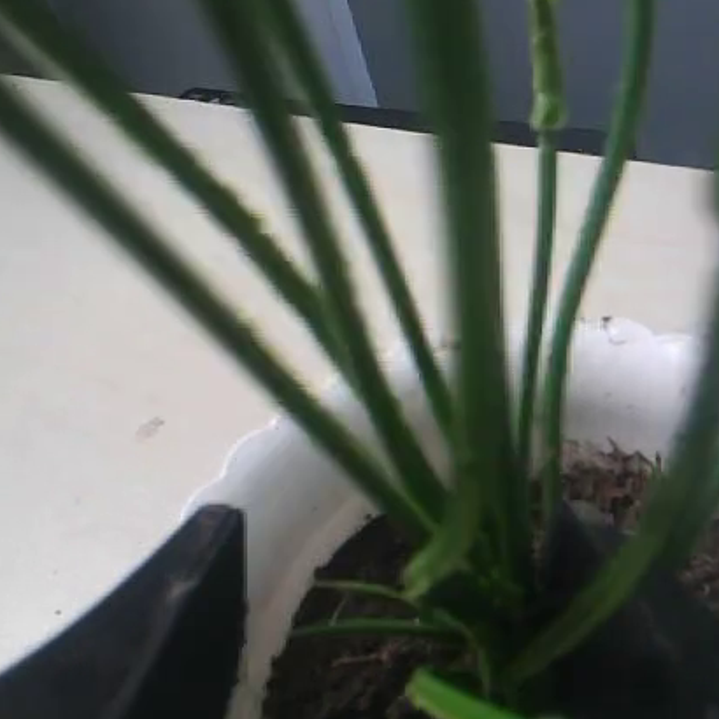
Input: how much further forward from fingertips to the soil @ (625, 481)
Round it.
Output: About 4 cm.
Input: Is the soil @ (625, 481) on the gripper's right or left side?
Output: Right.
